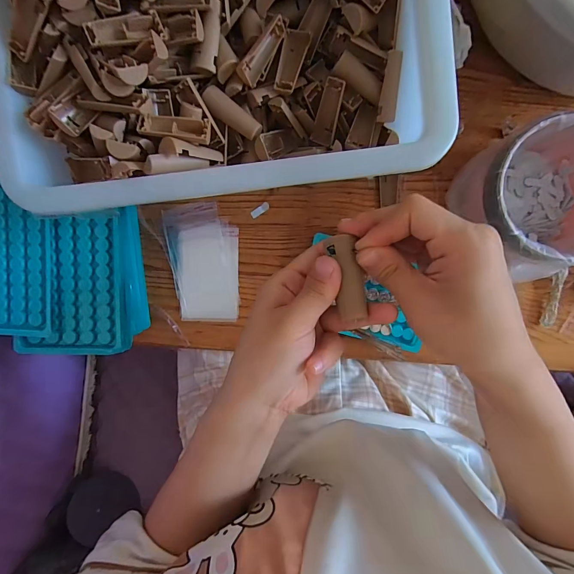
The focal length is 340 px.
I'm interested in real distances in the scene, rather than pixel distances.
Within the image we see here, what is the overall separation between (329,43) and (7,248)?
12.35 inches

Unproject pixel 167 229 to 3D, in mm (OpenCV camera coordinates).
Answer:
(-126, -61, 360)

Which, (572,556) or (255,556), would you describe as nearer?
(255,556)

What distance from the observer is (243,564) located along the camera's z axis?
19.8 cm

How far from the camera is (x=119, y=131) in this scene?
0.791 ft

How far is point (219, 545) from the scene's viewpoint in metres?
0.21

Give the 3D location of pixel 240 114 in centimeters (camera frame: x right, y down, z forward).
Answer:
(-3.6, -13.4, 26.4)

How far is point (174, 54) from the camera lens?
0.25m

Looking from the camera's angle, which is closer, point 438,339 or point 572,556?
point 438,339

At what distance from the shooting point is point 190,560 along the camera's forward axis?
0.22 meters

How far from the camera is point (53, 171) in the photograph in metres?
0.26

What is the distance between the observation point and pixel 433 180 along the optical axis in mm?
351

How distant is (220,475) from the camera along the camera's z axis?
0.24 m

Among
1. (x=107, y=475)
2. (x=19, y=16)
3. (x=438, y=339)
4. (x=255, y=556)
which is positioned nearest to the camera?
(x=438, y=339)

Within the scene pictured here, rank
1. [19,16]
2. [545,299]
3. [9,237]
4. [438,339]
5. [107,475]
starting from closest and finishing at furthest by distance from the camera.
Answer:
[438,339], [19,16], [9,237], [545,299], [107,475]

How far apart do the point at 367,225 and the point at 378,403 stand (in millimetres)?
228

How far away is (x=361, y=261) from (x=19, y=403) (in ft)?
1.35

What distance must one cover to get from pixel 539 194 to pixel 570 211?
1.27 inches

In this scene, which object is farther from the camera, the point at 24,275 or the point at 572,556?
the point at 24,275

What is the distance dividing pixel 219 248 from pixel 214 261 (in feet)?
0.05

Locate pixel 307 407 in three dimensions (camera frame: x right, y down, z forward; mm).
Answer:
(21, 123, 347)

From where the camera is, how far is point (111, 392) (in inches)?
18.90

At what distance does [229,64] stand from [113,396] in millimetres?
441
